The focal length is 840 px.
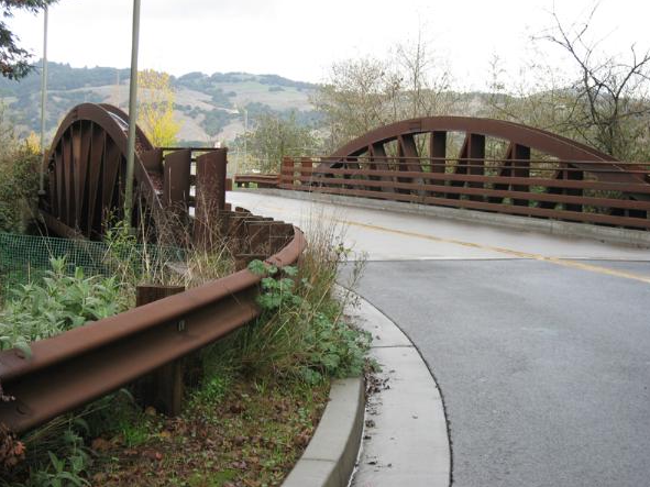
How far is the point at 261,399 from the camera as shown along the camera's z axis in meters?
4.58

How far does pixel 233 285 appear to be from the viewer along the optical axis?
4.50m

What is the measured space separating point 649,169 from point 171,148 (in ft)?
37.7

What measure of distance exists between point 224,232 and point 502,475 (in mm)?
4745

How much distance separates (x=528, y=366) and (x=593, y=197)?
1311cm

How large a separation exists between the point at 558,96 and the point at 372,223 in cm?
776

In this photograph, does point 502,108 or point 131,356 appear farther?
point 502,108

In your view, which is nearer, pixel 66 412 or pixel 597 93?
pixel 66 412

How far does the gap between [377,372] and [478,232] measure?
1219 centimetres

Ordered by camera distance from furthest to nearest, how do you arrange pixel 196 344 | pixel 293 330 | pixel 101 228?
pixel 101 228 > pixel 293 330 > pixel 196 344

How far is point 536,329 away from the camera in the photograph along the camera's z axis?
7752 millimetres

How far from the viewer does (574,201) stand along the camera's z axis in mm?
18278

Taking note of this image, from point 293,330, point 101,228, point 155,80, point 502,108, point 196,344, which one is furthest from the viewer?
point 155,80

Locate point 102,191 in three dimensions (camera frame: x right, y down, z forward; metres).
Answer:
(-4.76, -1.11, 17.91)

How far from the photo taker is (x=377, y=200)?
1020 inches

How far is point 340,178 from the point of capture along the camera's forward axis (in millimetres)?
28579

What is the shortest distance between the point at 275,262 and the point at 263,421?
1216 mm

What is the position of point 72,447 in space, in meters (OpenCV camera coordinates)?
(-1.01, 0.82, 3.35)

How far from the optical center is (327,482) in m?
3.58

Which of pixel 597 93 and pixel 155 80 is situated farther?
pixel 155 80

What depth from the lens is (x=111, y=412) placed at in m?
3.79

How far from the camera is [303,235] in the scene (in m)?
6.89

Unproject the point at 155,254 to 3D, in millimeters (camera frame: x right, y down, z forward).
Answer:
(-1604, 104, 7911)
